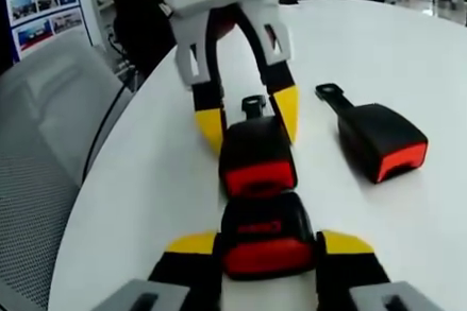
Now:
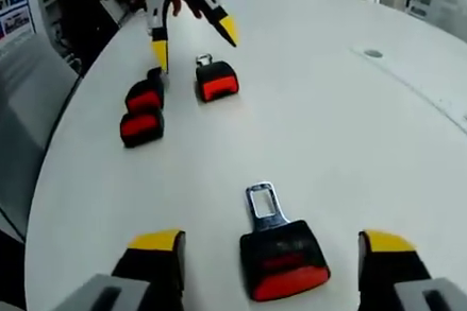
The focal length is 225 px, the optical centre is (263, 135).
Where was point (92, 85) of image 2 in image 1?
[144, 108]
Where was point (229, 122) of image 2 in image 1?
[424, 230]
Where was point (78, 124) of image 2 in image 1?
[118, 178]
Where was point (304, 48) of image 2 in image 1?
[449, 86]
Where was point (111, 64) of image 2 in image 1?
[173, 79]
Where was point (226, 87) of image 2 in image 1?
[411, 159]
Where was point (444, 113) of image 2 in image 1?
out of view
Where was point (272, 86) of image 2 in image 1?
[453, 153]
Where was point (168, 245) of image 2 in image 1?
on the gripper
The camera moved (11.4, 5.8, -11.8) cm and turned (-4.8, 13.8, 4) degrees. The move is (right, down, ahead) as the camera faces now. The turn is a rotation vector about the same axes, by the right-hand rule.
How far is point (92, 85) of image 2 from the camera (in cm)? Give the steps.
Same point in image 1: (144, 108)
Lens distortion: too large to triangulate
Depth by eye ≈ 37.1 cm
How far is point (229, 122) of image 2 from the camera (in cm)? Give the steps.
Same point in image 1: (424, 230)
Lens distortion: too large to triangulate
Depth by eye ≈ 24.8 cm
